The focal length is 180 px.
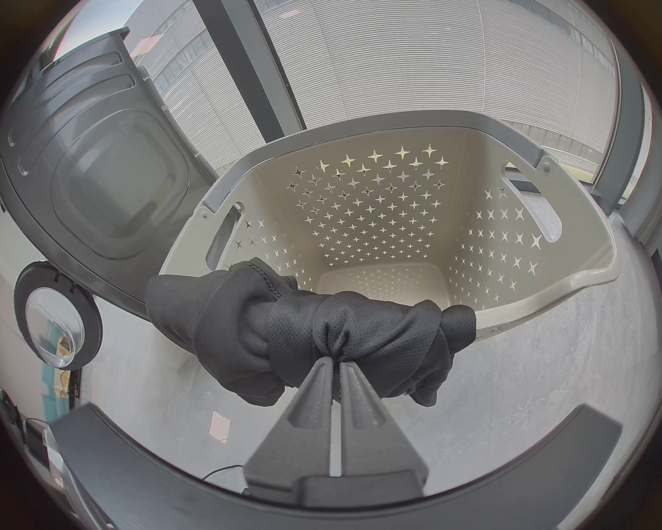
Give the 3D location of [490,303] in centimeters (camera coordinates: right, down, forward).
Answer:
(23.9, 5.6, 20.9)

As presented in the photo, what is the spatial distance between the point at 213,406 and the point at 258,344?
54.2cm

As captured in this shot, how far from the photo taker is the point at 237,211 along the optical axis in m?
0.24

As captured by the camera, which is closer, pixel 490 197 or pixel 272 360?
pixel 272 360

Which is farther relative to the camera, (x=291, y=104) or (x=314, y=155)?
(x=291, y=104)

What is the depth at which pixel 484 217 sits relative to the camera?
0.21 meters

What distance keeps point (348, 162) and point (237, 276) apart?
0.23 meters

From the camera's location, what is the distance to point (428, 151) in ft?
0.69

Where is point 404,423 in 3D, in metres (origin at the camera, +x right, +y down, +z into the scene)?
(0.144, 0.311, 0.264)

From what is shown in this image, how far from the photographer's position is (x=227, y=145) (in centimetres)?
55.8

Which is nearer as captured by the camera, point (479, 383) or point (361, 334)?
point (361, 334)

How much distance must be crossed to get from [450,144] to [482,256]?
175 millimetres

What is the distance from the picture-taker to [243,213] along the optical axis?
0.25 m

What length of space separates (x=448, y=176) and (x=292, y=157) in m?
0.24

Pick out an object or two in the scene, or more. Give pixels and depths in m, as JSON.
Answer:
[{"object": "black garment", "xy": [304, 334], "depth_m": 0.086}]

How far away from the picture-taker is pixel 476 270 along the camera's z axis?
250 millimetres

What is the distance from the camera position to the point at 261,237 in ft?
0.93

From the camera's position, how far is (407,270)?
0.43 metres
